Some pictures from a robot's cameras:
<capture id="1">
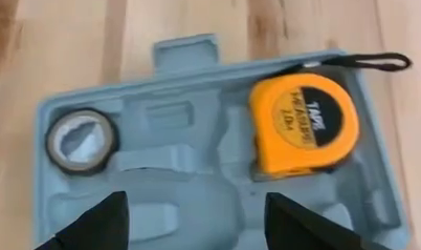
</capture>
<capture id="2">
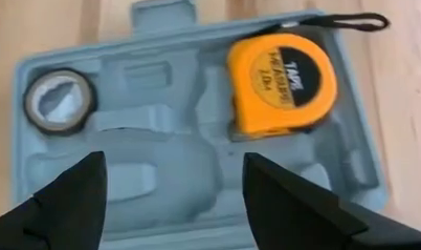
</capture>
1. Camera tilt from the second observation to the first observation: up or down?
up
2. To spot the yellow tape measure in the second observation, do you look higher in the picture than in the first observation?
yes
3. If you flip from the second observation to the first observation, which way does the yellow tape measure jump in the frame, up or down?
down
